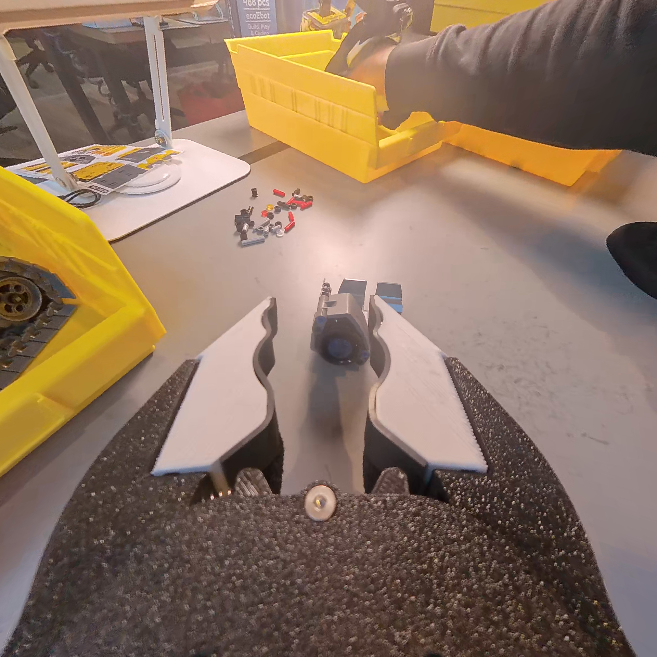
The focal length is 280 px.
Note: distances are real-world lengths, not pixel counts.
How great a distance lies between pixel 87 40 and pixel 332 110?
69.54 inches

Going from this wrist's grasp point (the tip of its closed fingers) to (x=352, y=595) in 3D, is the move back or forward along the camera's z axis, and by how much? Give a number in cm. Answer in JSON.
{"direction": "back", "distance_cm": 11.1}

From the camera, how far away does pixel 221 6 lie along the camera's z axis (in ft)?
4.367

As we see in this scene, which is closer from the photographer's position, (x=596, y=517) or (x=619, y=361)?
(x=596, y=517)

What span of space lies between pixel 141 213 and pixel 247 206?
0.112 m

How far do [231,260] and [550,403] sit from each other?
28.6 centimetres

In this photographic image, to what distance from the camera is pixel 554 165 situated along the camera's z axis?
0.383 meters

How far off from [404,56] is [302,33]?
0.819 feet

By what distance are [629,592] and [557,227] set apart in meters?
0.335

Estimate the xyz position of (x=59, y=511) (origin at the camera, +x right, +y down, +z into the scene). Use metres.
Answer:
(-0.141, 0.096, 0.145)

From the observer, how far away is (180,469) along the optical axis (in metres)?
0.061

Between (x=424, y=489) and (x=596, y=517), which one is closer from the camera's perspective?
(x=424, y=489)

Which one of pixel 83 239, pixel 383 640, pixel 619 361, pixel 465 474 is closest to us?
pixel 383 640

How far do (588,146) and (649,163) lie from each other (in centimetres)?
31.0

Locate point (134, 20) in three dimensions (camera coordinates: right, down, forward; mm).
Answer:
(-833, -1321, 1183)

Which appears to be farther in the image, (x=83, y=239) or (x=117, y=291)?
(x=117, y=291)

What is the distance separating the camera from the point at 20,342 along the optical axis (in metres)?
0.193

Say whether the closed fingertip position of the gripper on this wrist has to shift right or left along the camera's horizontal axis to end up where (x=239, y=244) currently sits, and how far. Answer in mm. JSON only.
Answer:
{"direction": "left", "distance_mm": 92}

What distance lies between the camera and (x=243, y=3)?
1.370 feet

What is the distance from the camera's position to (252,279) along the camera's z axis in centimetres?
25.5

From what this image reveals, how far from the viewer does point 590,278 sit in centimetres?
27.3

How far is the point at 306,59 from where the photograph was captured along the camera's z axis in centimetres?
47.7

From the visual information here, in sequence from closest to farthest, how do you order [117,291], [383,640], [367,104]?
[383,640] < [117,291] < [367,104]

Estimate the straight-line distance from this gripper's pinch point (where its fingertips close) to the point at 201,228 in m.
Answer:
0.220

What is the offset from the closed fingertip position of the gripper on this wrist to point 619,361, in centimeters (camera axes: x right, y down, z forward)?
(22.8, 4.0, 6.3)

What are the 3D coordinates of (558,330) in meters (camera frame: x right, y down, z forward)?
(0.194, 0.002, 0.232)

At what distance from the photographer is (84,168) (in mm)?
346
